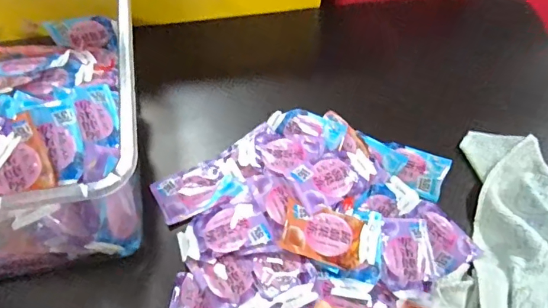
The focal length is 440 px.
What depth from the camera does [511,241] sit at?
376mm

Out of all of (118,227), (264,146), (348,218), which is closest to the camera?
(118,227)

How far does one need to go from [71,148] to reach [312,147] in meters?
0.205

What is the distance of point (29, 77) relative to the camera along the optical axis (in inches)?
15.77

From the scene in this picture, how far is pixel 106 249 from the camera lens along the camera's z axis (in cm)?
34.0

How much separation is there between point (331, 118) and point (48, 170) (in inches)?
10.16

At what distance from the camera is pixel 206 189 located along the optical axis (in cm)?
40.4

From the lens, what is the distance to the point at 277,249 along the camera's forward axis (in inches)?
14.40

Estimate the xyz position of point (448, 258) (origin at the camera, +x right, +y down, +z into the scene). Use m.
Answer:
(0.146, 0.088, 0.372)

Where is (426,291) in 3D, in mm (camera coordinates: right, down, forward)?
(122, 109, 353)

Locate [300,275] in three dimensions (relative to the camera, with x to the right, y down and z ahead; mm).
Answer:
(21, 96, 351)

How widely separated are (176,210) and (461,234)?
0.822 ft

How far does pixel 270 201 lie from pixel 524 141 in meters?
0.264

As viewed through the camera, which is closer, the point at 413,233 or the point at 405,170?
the point at 413,233

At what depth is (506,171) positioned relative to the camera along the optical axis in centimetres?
42.0

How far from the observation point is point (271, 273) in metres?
0.354

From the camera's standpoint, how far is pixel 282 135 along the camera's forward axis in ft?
1.397

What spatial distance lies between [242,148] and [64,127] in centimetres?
15.2

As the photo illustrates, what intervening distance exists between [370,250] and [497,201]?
0.427 feet

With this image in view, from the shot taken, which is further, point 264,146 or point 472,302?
point 264,146

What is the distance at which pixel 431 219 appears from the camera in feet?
1.292

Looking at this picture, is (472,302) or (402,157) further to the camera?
(402,157)

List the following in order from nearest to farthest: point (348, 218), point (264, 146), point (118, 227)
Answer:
1. point (118, 227)
2. point (348, 218)
3. point (264, 146)
